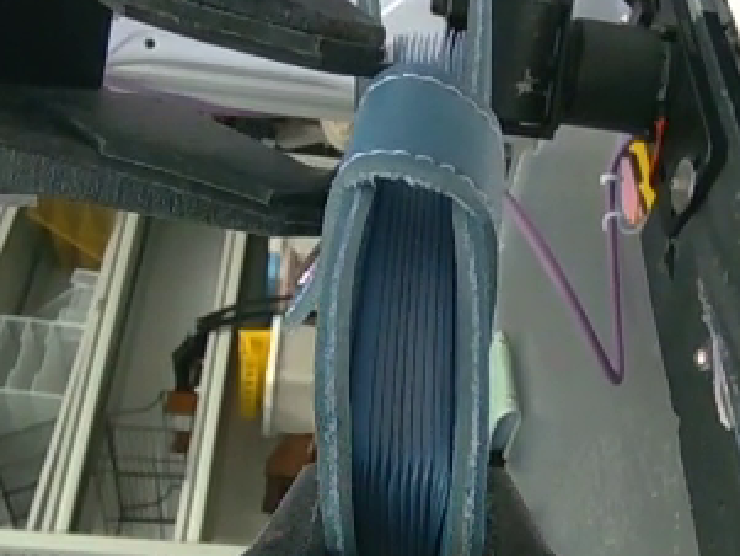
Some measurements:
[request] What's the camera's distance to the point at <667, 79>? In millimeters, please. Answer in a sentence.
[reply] The distance from the camera to the point at <667, 79> is 557 millimeters.
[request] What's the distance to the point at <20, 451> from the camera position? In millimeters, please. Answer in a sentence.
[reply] From the viewpoint of this photo, the point at <20, 451> is 2495 millimeters away.
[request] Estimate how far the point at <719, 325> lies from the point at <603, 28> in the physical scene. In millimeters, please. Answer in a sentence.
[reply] The segment joining the point at <603, 28> and the point at <719, 325> has a length of 194 millimeters.
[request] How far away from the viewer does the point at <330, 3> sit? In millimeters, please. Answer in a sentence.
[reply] The camera depth at the point at <330, 3> is 132 millimeters.
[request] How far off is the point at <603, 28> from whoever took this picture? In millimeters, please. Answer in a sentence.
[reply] In this image, the depth of the point at <603, 28> is roughly 558 millimeters.
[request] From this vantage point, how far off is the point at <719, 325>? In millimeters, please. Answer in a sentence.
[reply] The camera is separated from the point at <719, 325> by 466 millimeters.
